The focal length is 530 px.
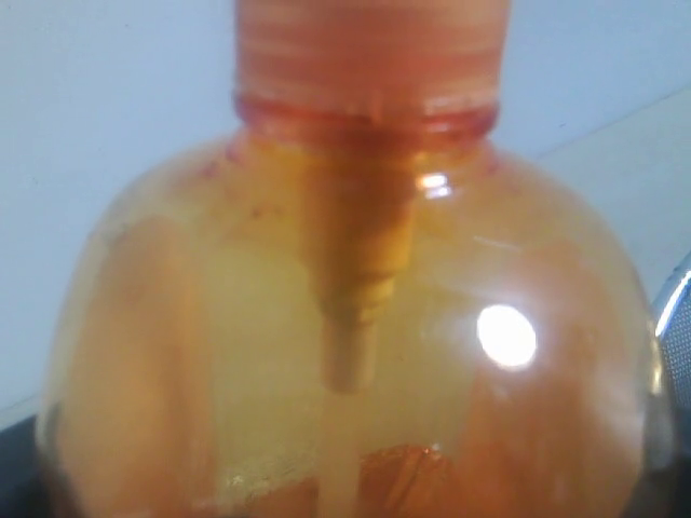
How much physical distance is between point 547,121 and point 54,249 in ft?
1.212

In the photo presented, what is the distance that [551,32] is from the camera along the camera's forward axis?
0.364 m

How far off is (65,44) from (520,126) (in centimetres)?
31.4

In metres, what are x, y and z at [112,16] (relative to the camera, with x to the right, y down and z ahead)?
(-0.137, -0.130, 0.319)

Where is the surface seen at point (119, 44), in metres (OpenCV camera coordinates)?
(-0.137, -0.116, 0.328)

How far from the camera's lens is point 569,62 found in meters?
0.376

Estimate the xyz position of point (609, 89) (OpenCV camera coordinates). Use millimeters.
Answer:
(192, -106, 388)

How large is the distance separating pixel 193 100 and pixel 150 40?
44 millimetres

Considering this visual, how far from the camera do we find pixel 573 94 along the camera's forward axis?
39.0 centimetres

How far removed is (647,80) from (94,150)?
0.387 metres

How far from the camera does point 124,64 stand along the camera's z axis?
33.3 centimetres

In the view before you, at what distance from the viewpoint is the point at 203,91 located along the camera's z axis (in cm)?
35.6

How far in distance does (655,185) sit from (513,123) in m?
0.107

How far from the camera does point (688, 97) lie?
0.389m

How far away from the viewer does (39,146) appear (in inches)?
13.52

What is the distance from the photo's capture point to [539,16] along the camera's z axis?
0.359 m

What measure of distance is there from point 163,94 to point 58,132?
0.070 m

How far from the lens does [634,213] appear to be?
335 millimetres
